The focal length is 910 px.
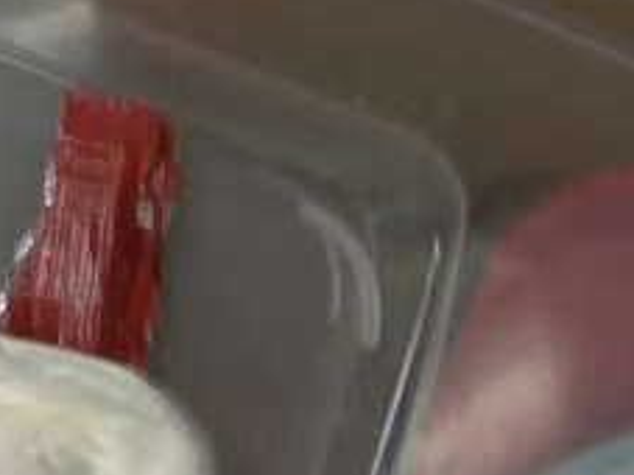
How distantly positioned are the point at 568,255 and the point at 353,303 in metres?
0.057

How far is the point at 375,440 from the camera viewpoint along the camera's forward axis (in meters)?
0.219

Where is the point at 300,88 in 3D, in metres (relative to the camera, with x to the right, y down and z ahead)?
(-0.005, -0.033, 0.207)

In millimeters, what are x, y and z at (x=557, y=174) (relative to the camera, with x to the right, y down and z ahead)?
(44, -11, 188)

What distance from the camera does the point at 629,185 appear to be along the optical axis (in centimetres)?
16.7

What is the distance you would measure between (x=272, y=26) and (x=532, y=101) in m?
0.049

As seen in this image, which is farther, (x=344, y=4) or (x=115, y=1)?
(x=115, y=1)

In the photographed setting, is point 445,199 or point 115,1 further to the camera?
point 445,199

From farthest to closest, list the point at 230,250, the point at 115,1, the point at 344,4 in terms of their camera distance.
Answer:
the point at 230,250
the point at 115,1
the point at 344,4

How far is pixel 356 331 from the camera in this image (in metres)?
0.225

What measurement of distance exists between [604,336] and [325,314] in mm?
72

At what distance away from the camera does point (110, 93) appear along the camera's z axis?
0.213m

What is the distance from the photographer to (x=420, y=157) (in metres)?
0.223

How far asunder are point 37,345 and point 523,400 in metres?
0.102

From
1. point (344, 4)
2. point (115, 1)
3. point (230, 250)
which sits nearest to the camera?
point (344, 4)

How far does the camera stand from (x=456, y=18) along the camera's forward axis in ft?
0.519

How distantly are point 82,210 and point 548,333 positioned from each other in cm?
9.9

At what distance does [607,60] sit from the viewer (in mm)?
156

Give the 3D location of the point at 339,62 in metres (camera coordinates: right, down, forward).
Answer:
(0.003, -0.034, 0.188)

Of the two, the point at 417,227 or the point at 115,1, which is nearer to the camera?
the point at 115,1

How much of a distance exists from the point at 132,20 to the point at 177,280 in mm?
60

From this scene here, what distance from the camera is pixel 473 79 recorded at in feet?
0.580

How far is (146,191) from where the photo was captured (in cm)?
20.1
